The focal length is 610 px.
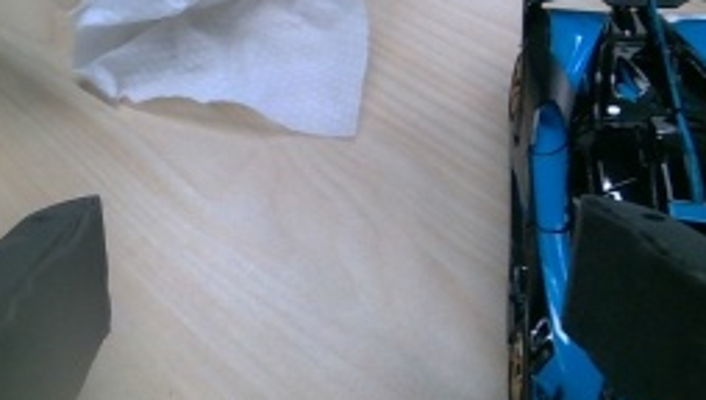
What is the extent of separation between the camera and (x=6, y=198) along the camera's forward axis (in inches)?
7.32

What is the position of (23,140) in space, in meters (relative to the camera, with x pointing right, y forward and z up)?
(-0.116, 0.201, 0.021)

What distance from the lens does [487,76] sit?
210 millimetres

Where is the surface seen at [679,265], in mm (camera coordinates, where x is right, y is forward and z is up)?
(38, 76, -8)

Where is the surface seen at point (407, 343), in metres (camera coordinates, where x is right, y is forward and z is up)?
(0.013, 0.155, -0.036)

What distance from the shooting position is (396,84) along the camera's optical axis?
210mm

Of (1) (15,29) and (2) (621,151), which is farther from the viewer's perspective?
(1) (15,29)

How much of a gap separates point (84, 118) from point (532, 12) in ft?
0.498

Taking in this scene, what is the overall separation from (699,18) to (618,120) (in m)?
0.052

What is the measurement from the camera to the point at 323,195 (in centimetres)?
18.3

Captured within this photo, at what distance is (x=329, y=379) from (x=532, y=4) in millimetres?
121

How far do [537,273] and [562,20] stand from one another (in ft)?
0.265

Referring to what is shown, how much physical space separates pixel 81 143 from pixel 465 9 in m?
0.148

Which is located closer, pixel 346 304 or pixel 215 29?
pixel 346 304

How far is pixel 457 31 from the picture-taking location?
0.737 feet

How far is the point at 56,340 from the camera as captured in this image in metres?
0.070

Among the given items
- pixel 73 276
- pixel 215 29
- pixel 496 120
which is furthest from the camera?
pixel 215 29

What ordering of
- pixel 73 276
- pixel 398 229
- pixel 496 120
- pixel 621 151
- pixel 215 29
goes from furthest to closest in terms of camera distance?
pixel 215 29, pixel 496 120, pixel 398 229, pixel 621 151, pixel 73 276

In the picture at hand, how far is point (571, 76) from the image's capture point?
16.9 cm

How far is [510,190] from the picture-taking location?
0.182 m

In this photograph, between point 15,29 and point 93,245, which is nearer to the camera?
point 93,245

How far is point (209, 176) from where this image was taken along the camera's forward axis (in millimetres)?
188

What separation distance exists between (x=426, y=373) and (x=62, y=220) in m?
0.101
